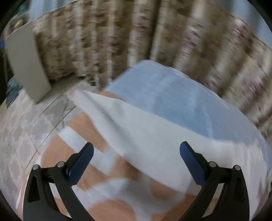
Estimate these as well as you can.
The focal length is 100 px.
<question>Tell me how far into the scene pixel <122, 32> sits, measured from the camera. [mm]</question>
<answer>I'd say 497 mm.</answer>
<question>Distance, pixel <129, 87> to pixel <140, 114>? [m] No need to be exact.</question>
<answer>My estimate is 0.08 m.</answer>
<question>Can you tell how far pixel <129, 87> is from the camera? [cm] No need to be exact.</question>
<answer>Around 25 cm.</answer>
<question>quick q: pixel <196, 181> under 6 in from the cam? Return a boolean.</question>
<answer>True</answer>
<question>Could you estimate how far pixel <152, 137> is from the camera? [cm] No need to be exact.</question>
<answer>Roughly 18 cm from the viewpoint.</answer>
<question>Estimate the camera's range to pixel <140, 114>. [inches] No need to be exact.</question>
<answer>Roughly 8 in from the viewpoint.</answer>
